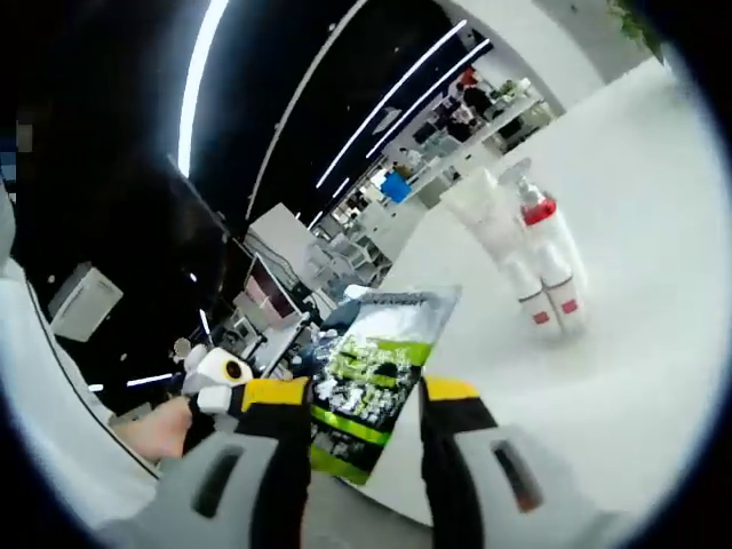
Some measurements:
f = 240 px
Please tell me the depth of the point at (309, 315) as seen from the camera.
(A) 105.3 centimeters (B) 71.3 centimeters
B

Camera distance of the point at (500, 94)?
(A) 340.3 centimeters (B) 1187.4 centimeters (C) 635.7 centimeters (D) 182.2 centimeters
A

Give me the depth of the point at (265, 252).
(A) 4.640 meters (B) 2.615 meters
A

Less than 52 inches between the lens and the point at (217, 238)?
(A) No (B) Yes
B

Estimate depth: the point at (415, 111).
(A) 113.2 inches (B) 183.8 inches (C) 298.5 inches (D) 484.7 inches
B

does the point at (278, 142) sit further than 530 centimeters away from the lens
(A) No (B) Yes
A

